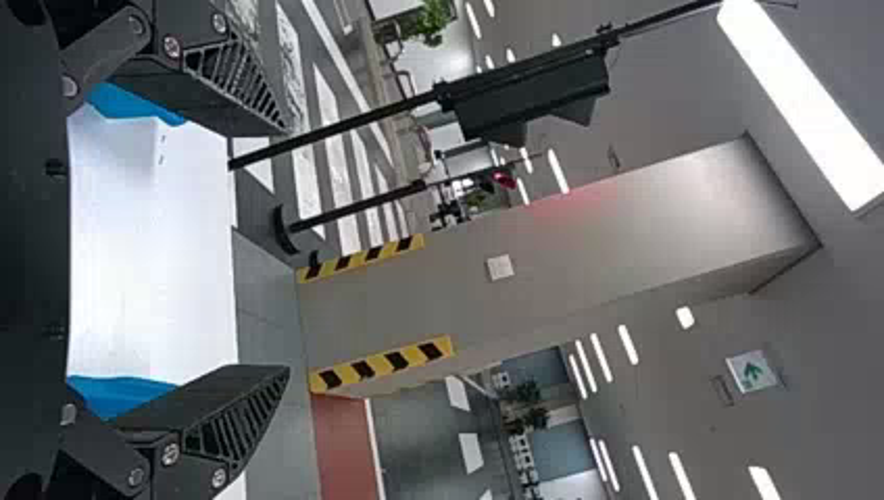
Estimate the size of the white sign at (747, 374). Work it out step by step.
Actual size ≈ 24.1 cm
Opposite edges: (734, 380), (769, 365)
Apparent size = sqrt((769 - 734)^2 + (380 - 365)^2) = 38 px
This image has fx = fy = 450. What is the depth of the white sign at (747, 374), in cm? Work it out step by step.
Distance = focal length * actual size / apparent size = 450 * 24.1 / 38 = 285.4 cm
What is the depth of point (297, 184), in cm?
320.0
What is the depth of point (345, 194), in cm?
436.3
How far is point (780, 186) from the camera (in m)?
2.34
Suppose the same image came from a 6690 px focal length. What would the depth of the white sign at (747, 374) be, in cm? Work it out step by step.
Distance = focal length * actual size / apparent size = 6690 * 24.1 / 38 = 4242.9 cm
